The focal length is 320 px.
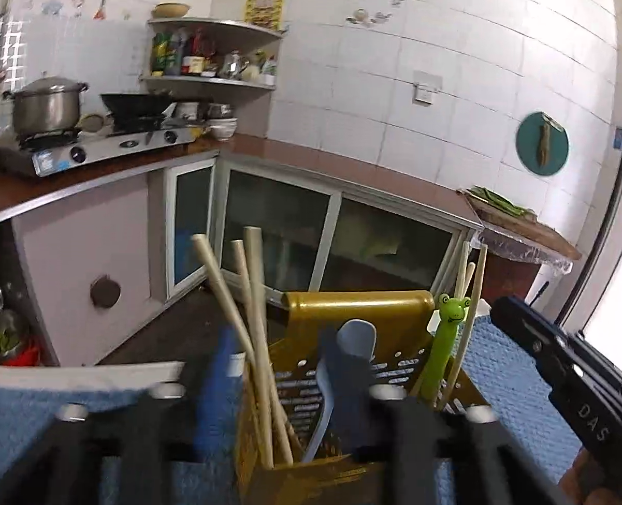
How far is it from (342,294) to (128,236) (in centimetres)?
106.7

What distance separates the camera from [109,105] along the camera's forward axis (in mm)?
946

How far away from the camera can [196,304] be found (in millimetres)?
1469

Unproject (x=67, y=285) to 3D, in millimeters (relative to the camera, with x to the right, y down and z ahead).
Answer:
(-746, 104, 776)

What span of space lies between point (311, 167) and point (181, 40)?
0.986 meters

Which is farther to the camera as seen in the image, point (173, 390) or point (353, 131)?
point (353, 131)

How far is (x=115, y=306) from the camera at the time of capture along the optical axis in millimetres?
1034

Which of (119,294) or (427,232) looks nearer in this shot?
(119,294)

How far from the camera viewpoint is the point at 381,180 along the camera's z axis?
4.378 feet

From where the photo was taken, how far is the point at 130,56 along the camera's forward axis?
119.0 cm

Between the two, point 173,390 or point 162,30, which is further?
point 162,30

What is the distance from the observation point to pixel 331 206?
1.226 m

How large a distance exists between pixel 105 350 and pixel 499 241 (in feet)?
5.362

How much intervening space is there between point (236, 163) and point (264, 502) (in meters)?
1.287

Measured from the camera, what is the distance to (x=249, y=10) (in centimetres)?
150.2

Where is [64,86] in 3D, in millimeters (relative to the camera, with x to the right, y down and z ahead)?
(-702, -497, 631)

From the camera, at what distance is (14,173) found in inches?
25.45

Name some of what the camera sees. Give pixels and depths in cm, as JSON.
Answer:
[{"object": "grey-blue spoon", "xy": [357, 338], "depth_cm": 18.8}, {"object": "wooden chopstick", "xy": [256, 317], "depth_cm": 16.7}, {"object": "green frog utensil", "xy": [447, 332], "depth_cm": 19.8}, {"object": "yellow perforated utensil holder", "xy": [354, 307], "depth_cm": 19.0}]
